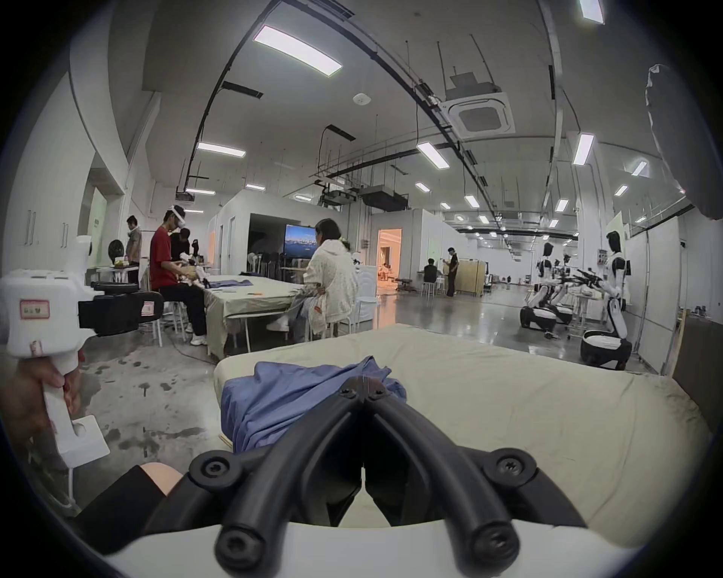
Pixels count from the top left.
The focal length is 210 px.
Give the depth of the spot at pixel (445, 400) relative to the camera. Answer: About 0.55 m
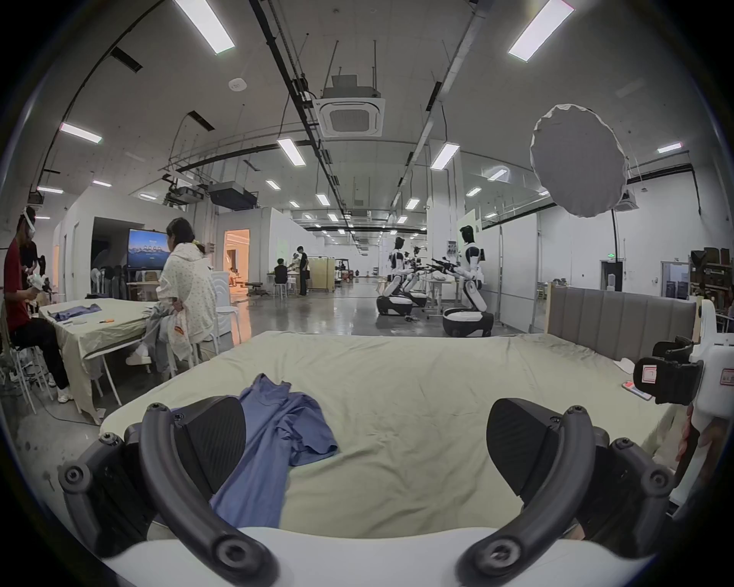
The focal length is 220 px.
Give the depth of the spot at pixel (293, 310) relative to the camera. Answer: About 4.86 m
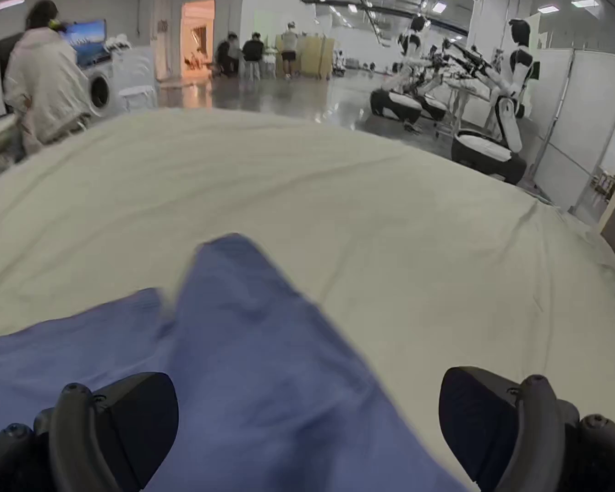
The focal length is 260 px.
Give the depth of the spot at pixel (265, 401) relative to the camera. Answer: About 0.15 m
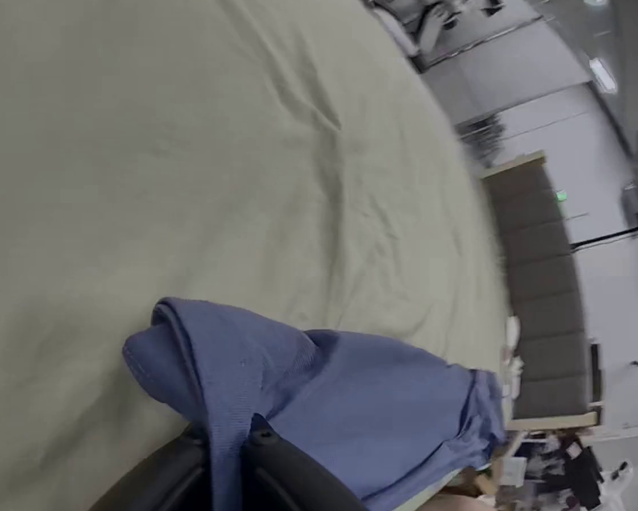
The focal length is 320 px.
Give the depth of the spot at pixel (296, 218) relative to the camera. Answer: About 0.23 m
